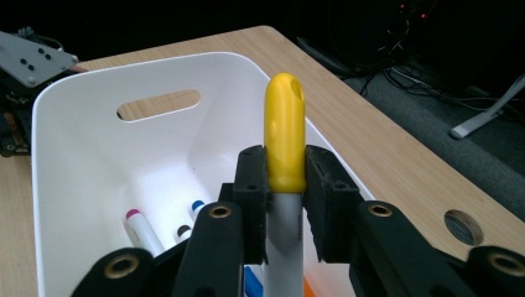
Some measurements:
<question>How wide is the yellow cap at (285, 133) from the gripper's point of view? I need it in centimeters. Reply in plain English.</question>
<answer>The width across the yellow cap at (285, 133) works out to 1.7 centimeters.</answer>
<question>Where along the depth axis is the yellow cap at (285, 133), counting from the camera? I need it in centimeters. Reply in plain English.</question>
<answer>In camera coordinates, the yellow cap at (285, 133) has a depth of 10.4 centimeters.</answer>
